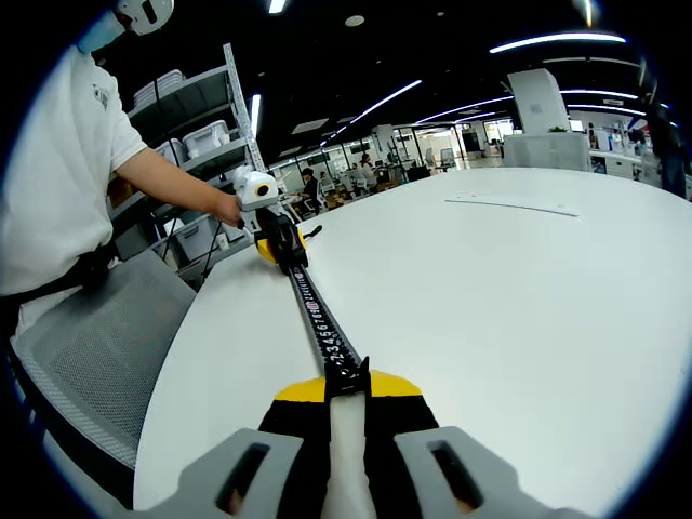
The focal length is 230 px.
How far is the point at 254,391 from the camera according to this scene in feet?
0.458

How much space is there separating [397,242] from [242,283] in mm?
272

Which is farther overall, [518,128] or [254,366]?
[518,128]

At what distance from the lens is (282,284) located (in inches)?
12.24

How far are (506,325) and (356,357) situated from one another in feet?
0.337

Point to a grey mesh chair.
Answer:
[76, 346]

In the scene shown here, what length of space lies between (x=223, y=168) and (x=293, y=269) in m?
1.490

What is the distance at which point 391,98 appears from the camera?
4136 millimetres

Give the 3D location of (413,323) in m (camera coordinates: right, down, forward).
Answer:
(0.047, 0.043, 0.163)

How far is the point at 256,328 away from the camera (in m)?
0.223

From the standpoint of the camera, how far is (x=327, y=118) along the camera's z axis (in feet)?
15.106

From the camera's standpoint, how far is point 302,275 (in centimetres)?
28.4

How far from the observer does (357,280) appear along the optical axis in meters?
0.255

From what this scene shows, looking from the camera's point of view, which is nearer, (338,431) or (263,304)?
(338,431)

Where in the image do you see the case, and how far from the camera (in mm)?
(283, 241), 324 mm

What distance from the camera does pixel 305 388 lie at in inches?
3.58

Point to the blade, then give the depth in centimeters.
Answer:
[321, 320], 17.5 centimeters

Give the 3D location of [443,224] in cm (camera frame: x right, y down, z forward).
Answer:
(14.6, -6.6, 33.4)

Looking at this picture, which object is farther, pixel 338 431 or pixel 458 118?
pixel 458 118

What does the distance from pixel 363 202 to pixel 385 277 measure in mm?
561
